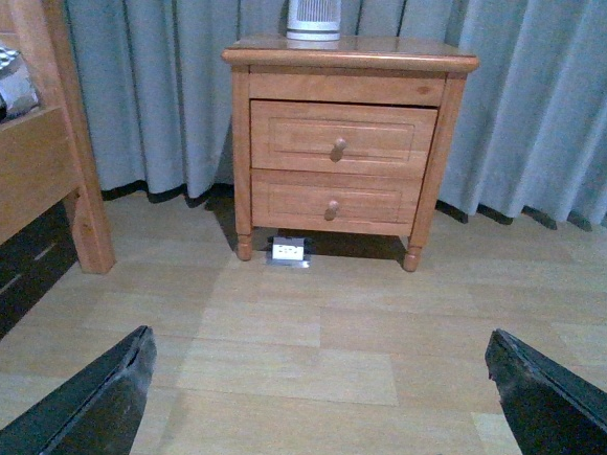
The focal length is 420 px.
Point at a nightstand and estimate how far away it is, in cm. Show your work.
Location: (343, 122)
Opposite edges: (234, 143), (446, 157)
Span in pixels = sqrt((446 - 234)^2 + (157 - 143)^2) = 212 px
True span ≈ 43.4 cm
Depth = focal length * true span / span in pixels = 420 * 43.4 / 212 = 86.0 cm
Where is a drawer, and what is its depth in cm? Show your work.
Location: (297, 136)
Opposite edges: (251, 134), (429, 144)
Span in pixels = sqrt((429 - 251)^2 + (144 - 134)^2) = 178 px
True span ≈ 36.9 cm
Depth = focal length * true span / span in pixels = 420 * 36.9 / 178 = 87.1 cm
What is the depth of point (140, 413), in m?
0.09
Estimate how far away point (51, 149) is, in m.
0.76
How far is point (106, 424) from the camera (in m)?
0.08
